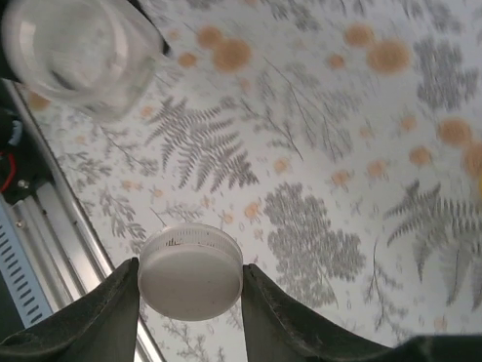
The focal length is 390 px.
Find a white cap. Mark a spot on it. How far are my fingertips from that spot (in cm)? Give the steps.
Where the fingertips would meet: at (191, 270), depth ≈ 14.9 cm
White cap: at (189, 271), depth ≈ 13.9 cm
Forward = object depth − fingertip depth = 13.9 − 14.9 = -1.0 cm
Right of the fingertips ≈ -0.1 cm
Down from the fingertips ≈ -0.1 cm
Straight-line distance = √(forward² + right² + down²) = √((-1.0)² + (-0.1)² + (-0.1)²) = 1.0 cm
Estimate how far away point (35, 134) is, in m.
0.515
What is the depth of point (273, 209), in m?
0.407
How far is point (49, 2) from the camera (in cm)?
11.9
